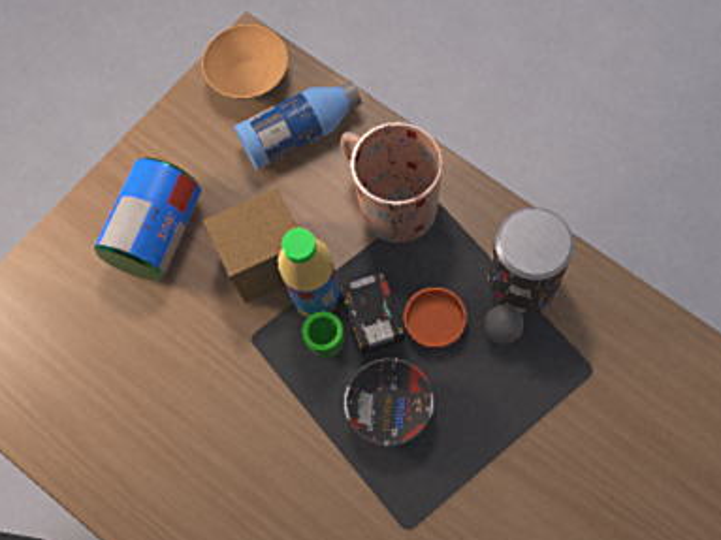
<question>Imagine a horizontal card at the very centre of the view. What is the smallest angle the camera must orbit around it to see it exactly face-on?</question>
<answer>About 21°</answer>
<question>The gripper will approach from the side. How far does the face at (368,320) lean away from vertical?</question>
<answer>About 90°</answer>
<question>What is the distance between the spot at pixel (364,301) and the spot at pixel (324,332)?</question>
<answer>About 54 millimeters</answer>
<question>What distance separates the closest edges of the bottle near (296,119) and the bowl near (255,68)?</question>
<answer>About 21 millimeters</answer>
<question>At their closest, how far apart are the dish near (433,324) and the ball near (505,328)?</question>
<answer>About 19 millimeters</answer>
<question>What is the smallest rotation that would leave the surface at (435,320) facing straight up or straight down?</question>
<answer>About 0°</answer>
